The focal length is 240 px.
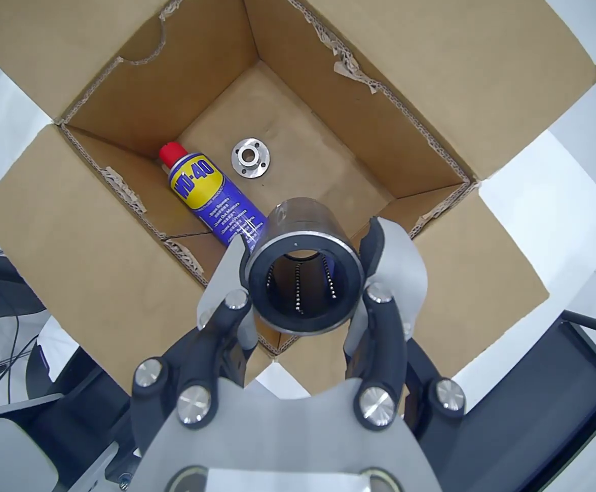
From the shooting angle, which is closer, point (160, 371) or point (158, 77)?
point (160, 371)

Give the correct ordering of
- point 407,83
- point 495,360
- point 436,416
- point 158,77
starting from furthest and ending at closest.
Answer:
point 495,360 > point 158,77 > point 407,83 > point 436,416

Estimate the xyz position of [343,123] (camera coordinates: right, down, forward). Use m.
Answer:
(0.057, -0.155, 0.300)

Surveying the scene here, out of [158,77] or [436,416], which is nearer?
[436,416]

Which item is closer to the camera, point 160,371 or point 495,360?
point 160,371

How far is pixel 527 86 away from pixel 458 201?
98mm

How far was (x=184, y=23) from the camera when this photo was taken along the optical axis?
21.7 centimetres

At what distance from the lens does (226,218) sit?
29.9cm

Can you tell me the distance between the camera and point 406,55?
17.7cm

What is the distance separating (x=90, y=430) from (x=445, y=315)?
849mm

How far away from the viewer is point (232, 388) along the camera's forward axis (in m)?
0.066

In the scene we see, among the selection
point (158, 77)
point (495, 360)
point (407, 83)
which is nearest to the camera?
point (407, 83)

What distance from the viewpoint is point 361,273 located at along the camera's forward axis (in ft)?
0.328

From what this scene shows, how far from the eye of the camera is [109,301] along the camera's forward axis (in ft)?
0.690

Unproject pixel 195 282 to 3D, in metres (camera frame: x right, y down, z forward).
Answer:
(-0.091, 0.033, 0.213)

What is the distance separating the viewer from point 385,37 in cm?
17.7

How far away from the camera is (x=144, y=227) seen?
21.0 centimetres

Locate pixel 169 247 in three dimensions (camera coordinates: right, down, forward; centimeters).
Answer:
(-11.7, 0.2, 21.6)

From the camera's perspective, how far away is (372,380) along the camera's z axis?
0.212 feet

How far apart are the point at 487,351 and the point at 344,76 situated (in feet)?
1.501

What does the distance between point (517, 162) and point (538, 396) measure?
67.7 centimetres

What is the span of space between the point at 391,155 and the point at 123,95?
295mm

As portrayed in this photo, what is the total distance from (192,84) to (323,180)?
0.211 metres
